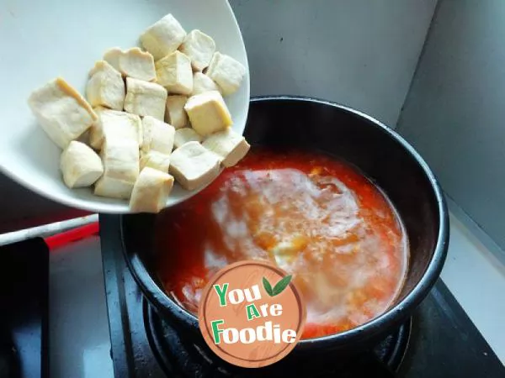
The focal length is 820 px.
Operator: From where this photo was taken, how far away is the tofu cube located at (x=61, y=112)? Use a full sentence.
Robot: From the viewpoint of this photo, the tofu cube located at (x=61, y=112) is 58.1 centimetres away.
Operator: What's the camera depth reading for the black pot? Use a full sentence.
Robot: The distance between the camera and the black pot comes out to 75.8 centimetres.
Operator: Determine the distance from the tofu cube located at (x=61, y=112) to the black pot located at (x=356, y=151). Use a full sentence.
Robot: The distance from the tofu cube located at (x=61, y=112) to the black pot located at (x=356, y=151) is 29.2 centimetres.
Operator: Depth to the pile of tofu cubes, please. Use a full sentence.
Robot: As far as I can tell, the pile of tofu cubes is 62.0 centimetres from the camera.
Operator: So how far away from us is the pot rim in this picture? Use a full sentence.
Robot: The camera sees the pot rim at a depth of 55.6 centimetres.
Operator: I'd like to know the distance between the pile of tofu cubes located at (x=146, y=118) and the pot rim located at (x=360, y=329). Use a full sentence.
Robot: Between the pile of tofu cubes located at (x=146, y=118) and the pot rim located at (x=360, y=329), the distance is 22.3 centimetres.
